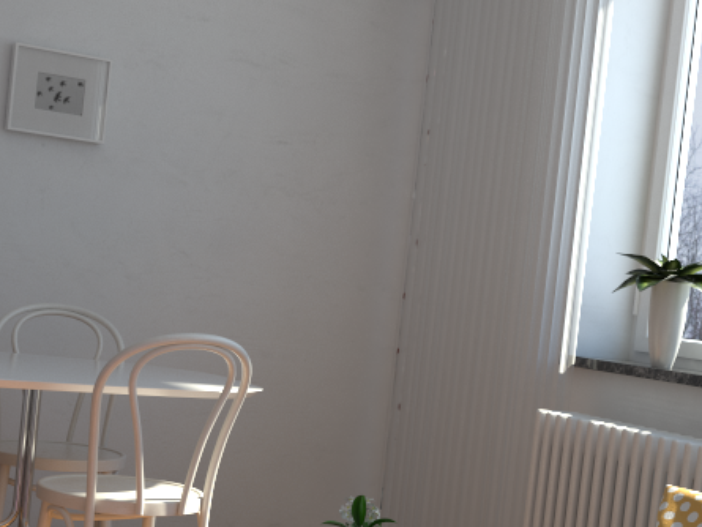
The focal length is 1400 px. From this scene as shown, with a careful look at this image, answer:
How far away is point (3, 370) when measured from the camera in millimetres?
3383

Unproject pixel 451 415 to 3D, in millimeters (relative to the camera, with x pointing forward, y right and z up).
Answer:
(4586, 333, -502)

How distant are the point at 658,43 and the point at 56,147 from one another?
1.93 metres

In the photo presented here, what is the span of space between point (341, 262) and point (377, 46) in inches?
30.9

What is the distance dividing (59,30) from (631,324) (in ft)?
6.71

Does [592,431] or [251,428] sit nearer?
[592,431]

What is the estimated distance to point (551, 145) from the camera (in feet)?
13.8

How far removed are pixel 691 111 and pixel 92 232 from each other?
1.95m

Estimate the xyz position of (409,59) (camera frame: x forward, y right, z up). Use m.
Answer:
(5.14, 0.21, 0.74)

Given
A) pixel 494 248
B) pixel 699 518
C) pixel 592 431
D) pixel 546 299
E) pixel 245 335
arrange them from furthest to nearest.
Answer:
pixel 245 335
pixel 494 248
pixel 546 299
pixel 592 431
pixel 699 518

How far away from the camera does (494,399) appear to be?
4.37 meters

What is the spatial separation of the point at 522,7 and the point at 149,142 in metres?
1.31

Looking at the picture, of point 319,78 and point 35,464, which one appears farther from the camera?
point 319,78

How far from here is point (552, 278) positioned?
4.15 m

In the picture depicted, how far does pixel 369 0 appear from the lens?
5.06 meters

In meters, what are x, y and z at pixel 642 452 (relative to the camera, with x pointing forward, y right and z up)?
(3.49, 0.74, -0.48)

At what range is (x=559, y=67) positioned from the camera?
13.9ft

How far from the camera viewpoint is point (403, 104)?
202 inches

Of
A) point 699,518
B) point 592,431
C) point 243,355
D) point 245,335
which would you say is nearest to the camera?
point 699,518

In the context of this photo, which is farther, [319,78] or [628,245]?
[319,78]

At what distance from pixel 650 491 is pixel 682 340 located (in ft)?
2.24

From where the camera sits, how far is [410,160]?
5.16 metres

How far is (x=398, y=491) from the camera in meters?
4.85
